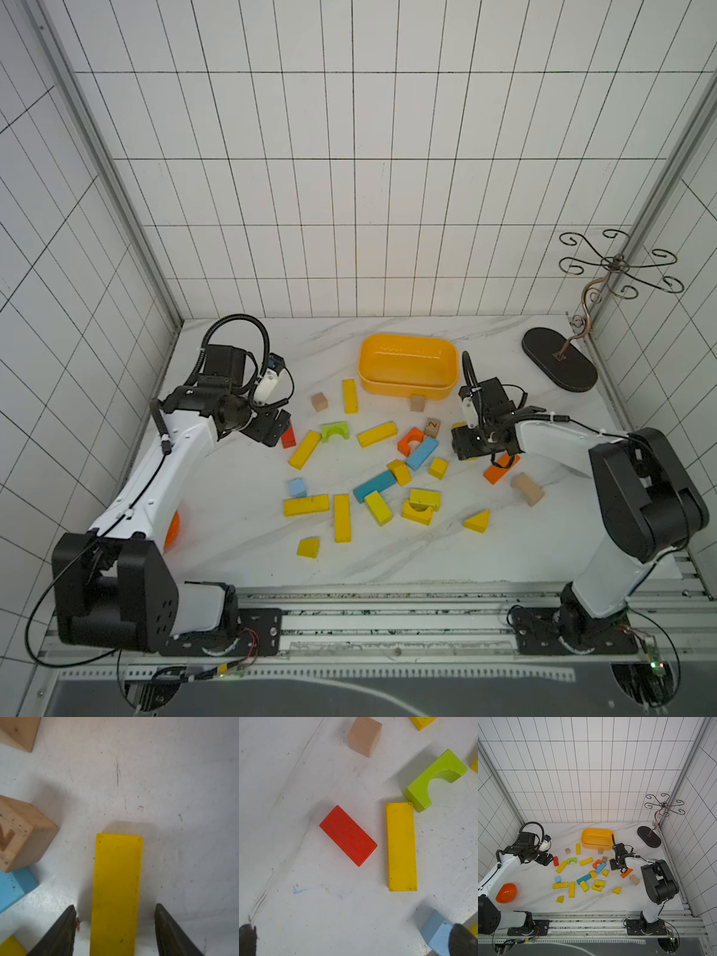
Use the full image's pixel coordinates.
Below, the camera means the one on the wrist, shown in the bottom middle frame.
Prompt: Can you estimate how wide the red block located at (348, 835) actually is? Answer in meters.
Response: about 0.029 meters

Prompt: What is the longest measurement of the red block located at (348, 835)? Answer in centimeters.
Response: about 5.8 centimeters

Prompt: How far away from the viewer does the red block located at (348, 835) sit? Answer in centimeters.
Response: about 22.2 centimeters

